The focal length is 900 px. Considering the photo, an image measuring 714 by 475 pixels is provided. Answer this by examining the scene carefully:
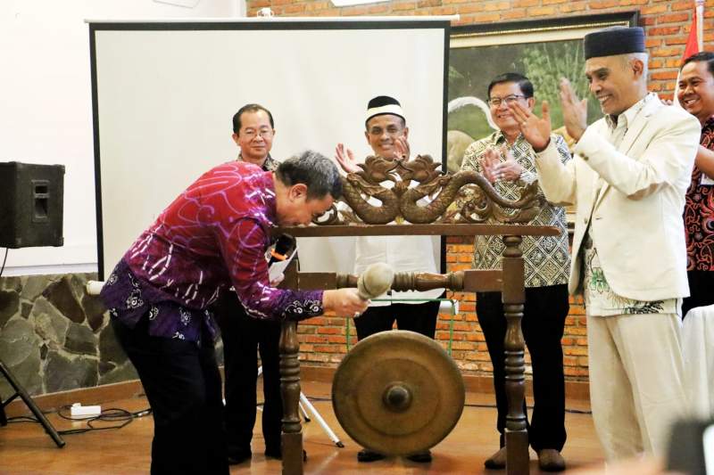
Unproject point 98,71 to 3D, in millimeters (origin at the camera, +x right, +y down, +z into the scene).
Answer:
(-1220, -784, 4262)

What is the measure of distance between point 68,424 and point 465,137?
2.87m

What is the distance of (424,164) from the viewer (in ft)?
9.28

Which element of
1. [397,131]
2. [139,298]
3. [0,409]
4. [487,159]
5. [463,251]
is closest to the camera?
[139,298]

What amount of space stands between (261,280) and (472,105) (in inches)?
139

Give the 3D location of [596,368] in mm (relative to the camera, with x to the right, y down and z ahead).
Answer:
(742, 406, 2795)

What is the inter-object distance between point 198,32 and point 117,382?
2.31 m

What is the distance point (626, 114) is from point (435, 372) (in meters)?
0.98

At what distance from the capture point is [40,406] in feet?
16.5

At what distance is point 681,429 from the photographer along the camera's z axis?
0.59 m

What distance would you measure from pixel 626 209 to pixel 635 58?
0.45m

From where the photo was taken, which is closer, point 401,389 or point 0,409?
point 401,389

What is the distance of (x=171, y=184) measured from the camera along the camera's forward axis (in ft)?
14.0

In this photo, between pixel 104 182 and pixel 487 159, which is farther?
pixel 104 182

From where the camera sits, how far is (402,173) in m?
2.84

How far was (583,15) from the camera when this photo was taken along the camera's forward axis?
5.25m

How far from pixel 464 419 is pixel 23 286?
8.31 ft

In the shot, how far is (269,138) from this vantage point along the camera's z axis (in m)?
3.82

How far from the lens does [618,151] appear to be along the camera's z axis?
2.70 m

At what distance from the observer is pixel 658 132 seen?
8.73 feet

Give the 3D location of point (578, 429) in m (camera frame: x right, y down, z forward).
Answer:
(1.12, 0.97, 4.56)

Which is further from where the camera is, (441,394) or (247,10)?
(247,10)

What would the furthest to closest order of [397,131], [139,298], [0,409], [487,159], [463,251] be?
[463,251] > [0,409] > [397,131] > [487,159] > [139,298]
